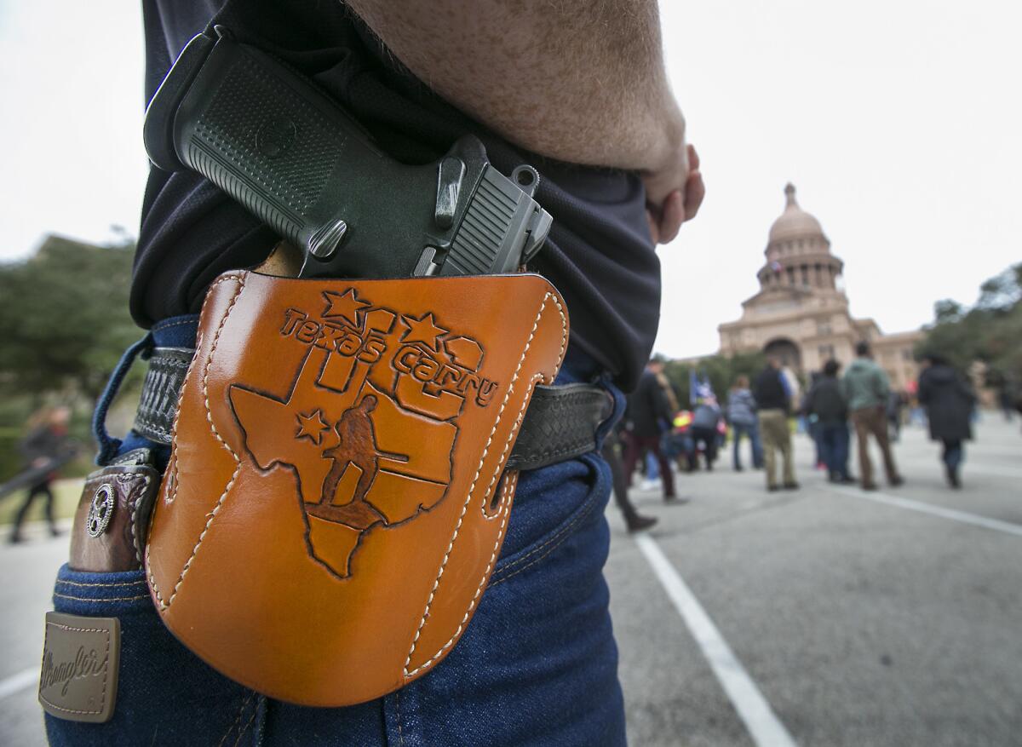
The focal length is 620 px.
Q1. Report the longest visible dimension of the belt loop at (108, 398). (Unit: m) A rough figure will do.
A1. 0.06m

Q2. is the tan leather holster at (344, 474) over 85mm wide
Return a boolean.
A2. True

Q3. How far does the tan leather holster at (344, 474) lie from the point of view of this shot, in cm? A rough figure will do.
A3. 19cm

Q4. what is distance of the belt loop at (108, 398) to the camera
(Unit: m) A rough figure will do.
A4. 0.27m

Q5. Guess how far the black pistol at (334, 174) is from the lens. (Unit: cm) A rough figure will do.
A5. 22cm

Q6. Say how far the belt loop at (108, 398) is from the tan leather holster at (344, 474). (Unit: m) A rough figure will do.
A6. 0.15m

